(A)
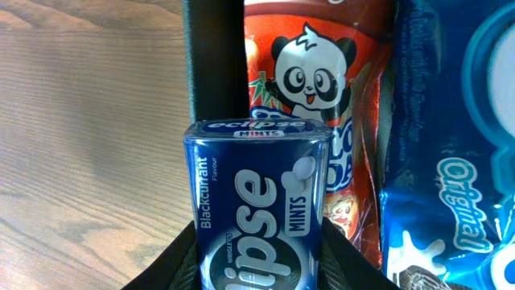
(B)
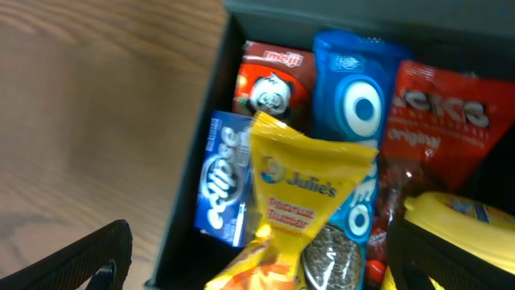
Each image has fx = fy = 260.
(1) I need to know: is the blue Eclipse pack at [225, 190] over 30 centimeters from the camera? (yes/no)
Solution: No
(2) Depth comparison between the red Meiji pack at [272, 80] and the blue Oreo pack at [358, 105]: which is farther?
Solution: The red Meiji pack
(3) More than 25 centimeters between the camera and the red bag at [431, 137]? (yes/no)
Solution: No
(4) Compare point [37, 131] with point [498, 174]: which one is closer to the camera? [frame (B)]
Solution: Point [498, 174]
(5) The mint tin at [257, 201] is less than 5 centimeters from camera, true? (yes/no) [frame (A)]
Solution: No
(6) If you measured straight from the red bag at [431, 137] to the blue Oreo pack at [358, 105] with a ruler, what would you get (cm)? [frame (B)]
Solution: Around 6 centimeters
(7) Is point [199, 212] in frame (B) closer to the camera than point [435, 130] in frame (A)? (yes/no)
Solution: No
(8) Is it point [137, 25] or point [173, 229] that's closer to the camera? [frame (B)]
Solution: Point [173, 229]
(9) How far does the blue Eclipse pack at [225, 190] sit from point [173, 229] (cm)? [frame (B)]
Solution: Around 4 centimeters
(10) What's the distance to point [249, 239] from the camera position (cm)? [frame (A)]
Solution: Around 7 centimeters
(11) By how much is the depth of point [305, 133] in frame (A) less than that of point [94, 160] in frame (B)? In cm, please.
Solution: 20 centimeters
